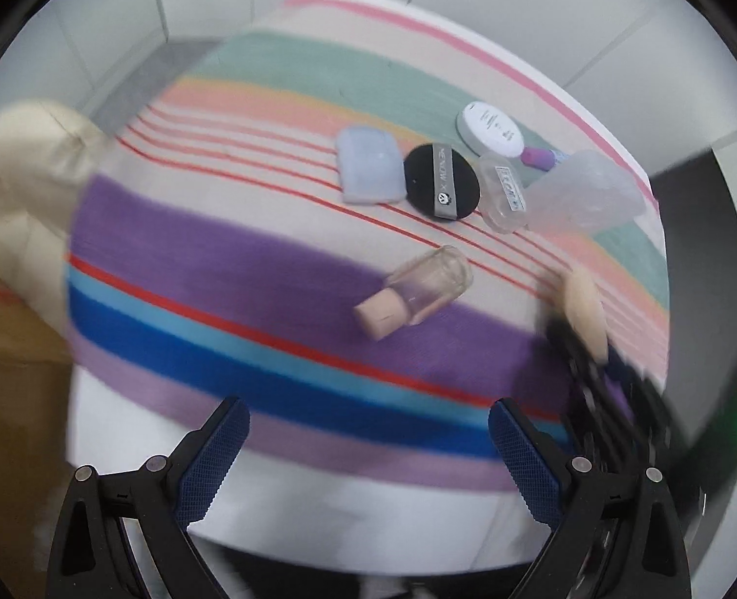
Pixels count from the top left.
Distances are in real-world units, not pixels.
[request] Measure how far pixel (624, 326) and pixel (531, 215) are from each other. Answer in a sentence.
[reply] I'd say 16.5 cm.
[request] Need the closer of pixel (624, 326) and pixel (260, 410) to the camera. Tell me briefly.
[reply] Pixel (260, 410).
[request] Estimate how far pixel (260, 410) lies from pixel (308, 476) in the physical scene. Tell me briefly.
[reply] About 4.2 cm, straight-line.
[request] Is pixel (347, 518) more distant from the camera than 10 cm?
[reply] yes
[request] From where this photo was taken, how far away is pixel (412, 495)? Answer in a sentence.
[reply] I'd estimate 14.0 cm.
